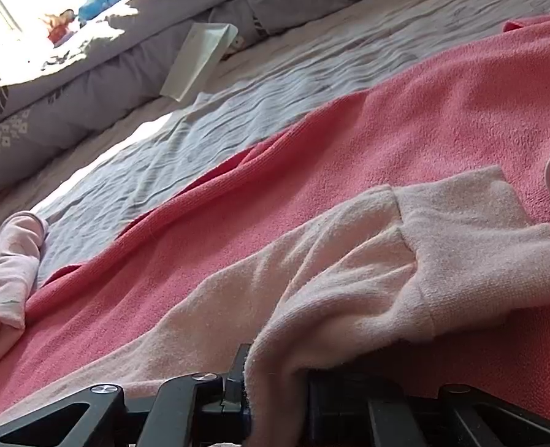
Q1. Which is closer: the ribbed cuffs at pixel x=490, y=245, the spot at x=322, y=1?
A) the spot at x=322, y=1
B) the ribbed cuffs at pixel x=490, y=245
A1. B) the ribbed cuffs at pixel x=490, y=245

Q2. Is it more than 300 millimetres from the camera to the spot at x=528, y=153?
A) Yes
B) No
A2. B) No

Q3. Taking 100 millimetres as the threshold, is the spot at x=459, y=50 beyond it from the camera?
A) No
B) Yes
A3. B) Yes

